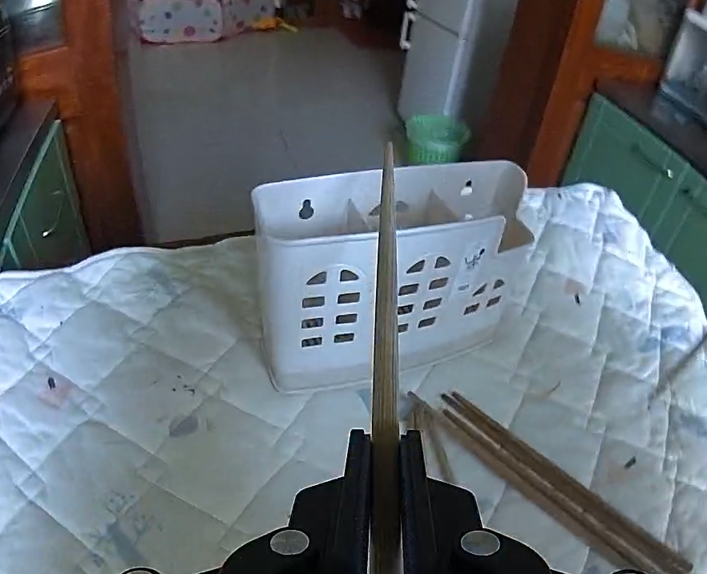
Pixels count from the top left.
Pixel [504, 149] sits 1.485 m from the camera.
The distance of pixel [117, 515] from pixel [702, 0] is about 1.771 m.
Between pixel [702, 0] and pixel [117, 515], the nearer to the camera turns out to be pixel [117, 515].
